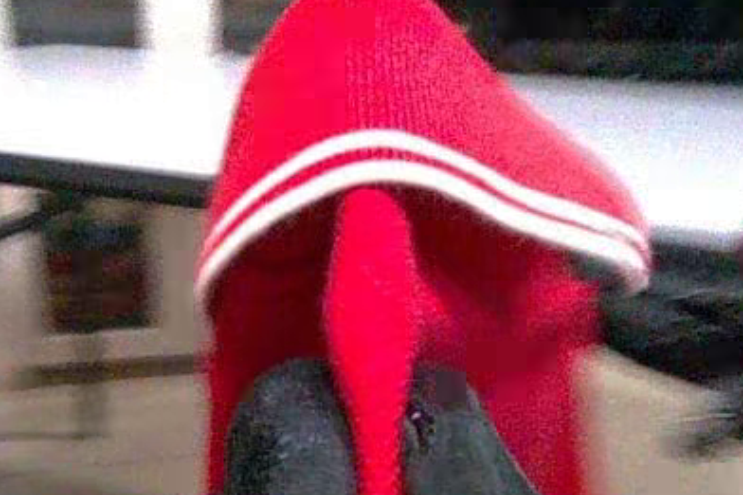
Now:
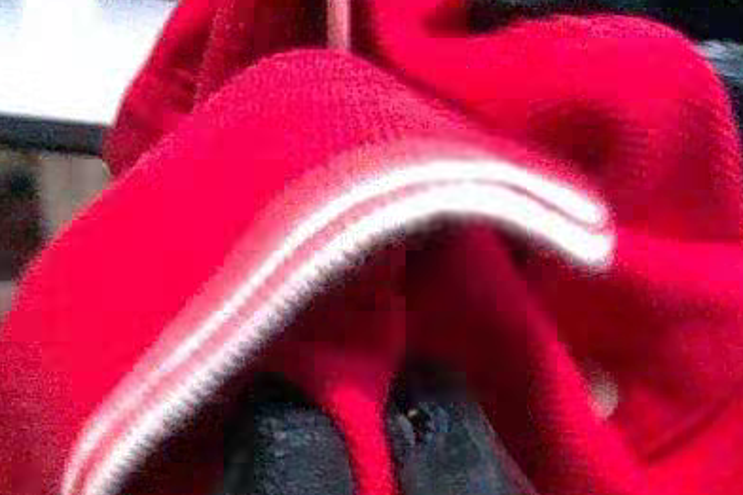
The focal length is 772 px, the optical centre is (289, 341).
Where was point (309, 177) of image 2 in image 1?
moved
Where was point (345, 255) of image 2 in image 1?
moved
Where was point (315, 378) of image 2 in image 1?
moved
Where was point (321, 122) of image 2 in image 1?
moved
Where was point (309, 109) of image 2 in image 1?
moved
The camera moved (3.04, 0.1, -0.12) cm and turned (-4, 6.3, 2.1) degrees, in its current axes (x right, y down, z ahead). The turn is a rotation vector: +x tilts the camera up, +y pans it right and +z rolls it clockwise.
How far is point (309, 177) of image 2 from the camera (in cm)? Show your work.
Match in image 1: it moved, so can't triangulate
Depth by eye ≈ 7.3 cm
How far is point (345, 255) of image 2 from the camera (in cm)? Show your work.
Match in image 1: it moved, so can't triangulate
Depth by eye ≈ 6.7 cm
